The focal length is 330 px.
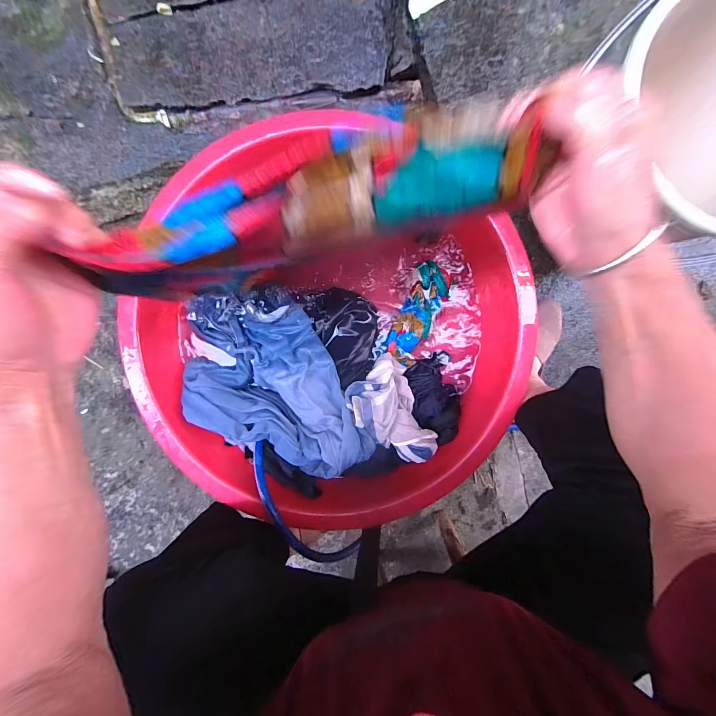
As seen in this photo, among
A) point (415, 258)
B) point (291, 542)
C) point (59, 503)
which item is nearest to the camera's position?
point (59, 503)

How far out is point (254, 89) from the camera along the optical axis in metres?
0.77

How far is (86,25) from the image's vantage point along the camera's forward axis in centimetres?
71.6

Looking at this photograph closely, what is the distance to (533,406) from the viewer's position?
1.750 ft

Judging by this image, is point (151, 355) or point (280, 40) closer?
point (151, 355)

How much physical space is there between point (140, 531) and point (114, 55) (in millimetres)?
1046

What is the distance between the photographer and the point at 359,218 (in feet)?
0.78

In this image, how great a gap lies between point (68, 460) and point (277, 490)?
376 mm

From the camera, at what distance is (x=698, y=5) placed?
417mm

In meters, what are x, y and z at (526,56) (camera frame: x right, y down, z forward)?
(0.357, -0.638, 0.699)

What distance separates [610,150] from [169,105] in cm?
92.5

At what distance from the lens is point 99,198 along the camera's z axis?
0.72 m

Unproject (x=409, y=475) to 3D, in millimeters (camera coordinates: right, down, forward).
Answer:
(94, 215, 606)

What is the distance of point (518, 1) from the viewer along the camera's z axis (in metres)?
0.69

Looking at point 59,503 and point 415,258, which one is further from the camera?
point 415,258

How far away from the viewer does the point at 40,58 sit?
28.34 inches

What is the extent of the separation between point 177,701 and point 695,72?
1.08 m

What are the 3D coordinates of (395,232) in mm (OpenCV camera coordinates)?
(72, -239, 631)

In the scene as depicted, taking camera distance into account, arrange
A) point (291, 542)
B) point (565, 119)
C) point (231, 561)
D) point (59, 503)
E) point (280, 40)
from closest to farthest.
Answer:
point (565, 119) → point (59, 503) → point (231, 561) → point (291, 542) → point (280, 40)

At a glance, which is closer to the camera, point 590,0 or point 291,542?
point 291,542

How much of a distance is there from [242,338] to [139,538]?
1.642 ft

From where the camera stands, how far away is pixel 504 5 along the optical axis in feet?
2.28
